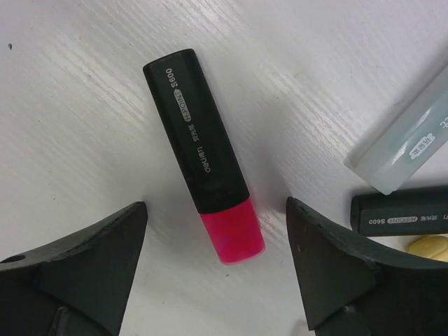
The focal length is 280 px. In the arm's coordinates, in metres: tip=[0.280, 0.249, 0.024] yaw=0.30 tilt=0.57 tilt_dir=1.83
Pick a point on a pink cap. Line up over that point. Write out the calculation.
Pink cap: pixel (232, 234)
Where the gripper would land: (215, 205)
Offset right in the image ≈ 0.008 m
Offset up in the image ≈ -0.010 m
Image right, in the arm's axes = (cos(yaw), sin(yaw)) = (cos(0.30), sin(0.30)) = (0.955, 0.296)
Image up, in the arm's axes = (-sin(yaw), cos(yaw)) = (-0.296, 0.955)
Move = offset right × image right + offset up × image up = 0.008 × (0.955, 0.296) + (-0.010) × (-0.296, 0.955) = (0.011, -0.007) m
Target = tip + move = (0.280, 0.249) + (0.011, -0.007) = (0.291, 0.242) m
Distance to move = √(0.011² + (-0.007)²) = 0.013 m
Lined up before the move (within 0.02 m)? 0.013 < 0.02, so yes
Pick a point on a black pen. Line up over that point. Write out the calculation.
Black pen: pixel (192, 134)
Where the gripper would land: (215, 205)
Offset right in the image ≈ -0.008 m
Offset up in the image ≈ 0.041 m
Image right, in the arm's axes = (cos(yaw), sin(yaw)) = (cos(0.30), sin(0.30)) = (0.955, 0.296)
Image up, in the arm's axes = (-sin(yaw), cos(yaw)) = (-0.296, 0.955)
Move = offset right × image right + offset up × image up = -0.008 × (0.955, 0.296) + 0.041 × (-0.296, 0.955) = (-0.020, 0.037) m
Target = tip + move = (0.280, 0.249) + (-0.020, 0.037) = (0.260, 0.286) m
Distance to move = √((-0.020)² + 0.037²) = 0.042 m
Lined up before the move (within 0.02 m)? 0.042 ≥ 0.02, so no
